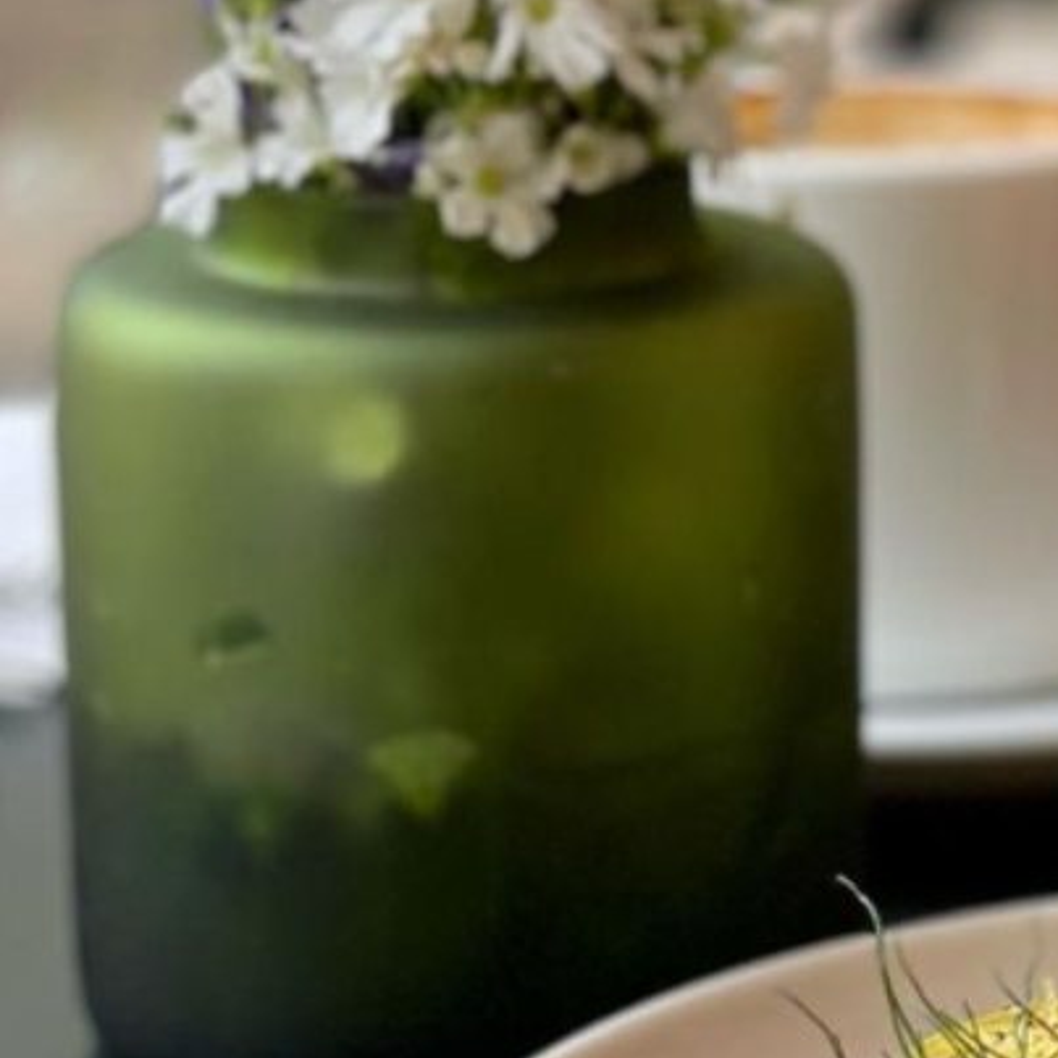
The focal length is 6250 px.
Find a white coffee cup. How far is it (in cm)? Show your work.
Pixel: (1001, 366)
Opposite edges: (959, 90), (1043, 683)
Size in the image = sqrt((1043 - 959)**2 + (683 - 90)**2) = 599 px
Actual size ~ 8.8 cm
Distance = focal length * actual size / size in the image = 6250 * 8.8 / 599 = 91.8 cm
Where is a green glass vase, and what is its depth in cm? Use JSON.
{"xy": [447, 636], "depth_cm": 74.9}
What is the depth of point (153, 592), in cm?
75.5
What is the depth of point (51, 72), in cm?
113.0
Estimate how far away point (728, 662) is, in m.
0.774
